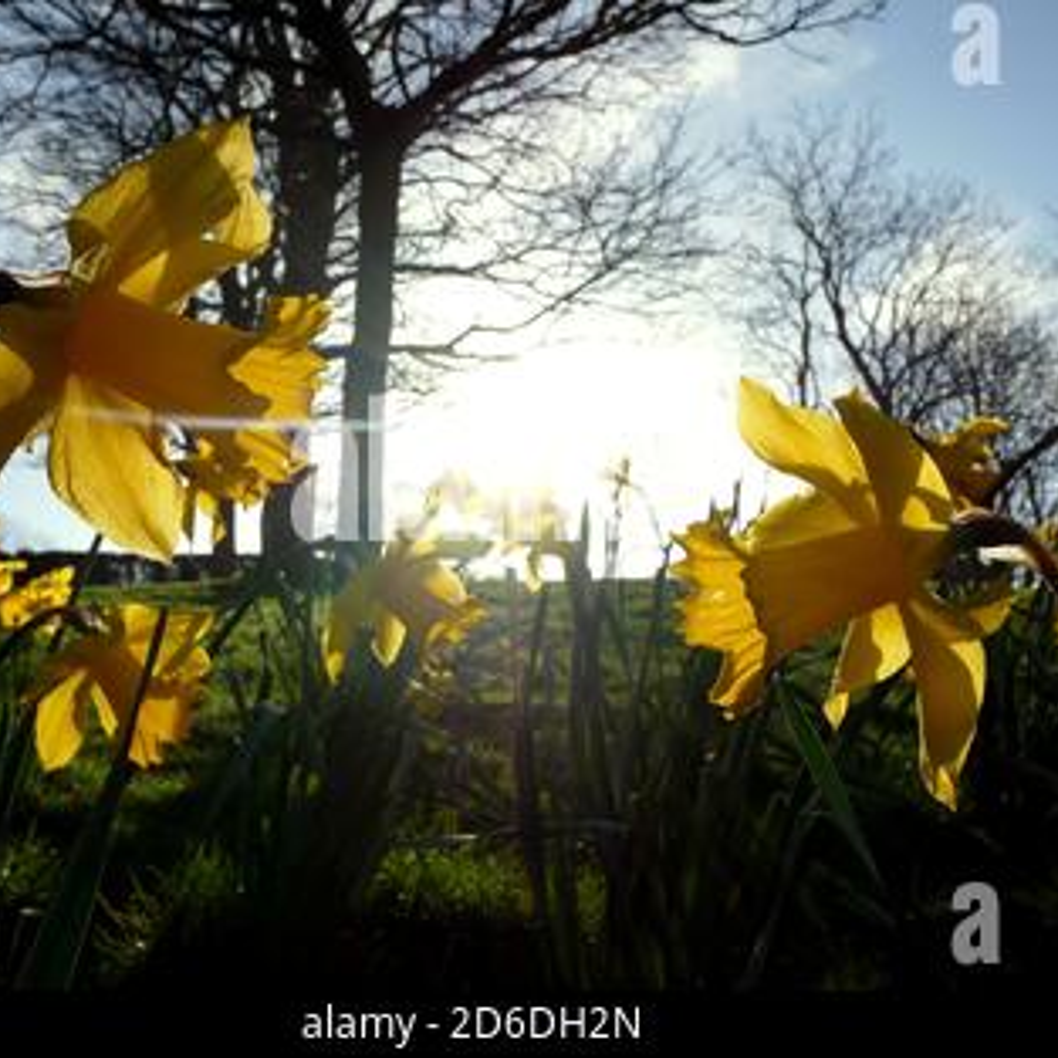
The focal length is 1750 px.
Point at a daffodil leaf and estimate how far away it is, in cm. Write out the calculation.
Position in the image: (829, 782)
Edge pixels: (785, 698), (880, 887)
Size in pixels = sqrt((880 - 785)^2 + (887 - 698)^2) = 212 px
Actual size: about 5.7 cm
Depth = focal length * actual size / size in pixels = 1750 * 5.7 / 212 = 47.1 cm
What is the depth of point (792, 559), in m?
0.46
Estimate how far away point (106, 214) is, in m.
0.41
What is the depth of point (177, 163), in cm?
41.0
